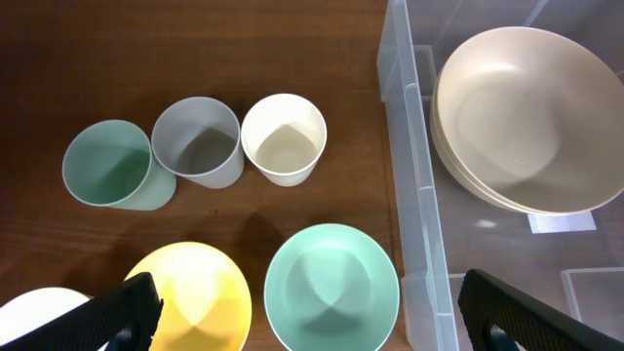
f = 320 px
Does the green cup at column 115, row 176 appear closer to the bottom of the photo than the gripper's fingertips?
No
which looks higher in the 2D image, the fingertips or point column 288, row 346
The fingertips
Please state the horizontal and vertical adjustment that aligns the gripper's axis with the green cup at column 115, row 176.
20.4 cm left, 7.1 cm down
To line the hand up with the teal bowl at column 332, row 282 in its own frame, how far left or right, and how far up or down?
2.1 cm right, 16.9 cm down
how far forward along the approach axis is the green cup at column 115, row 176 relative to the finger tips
Roughly 22.0 cm
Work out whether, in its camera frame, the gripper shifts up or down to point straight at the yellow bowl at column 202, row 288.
Down
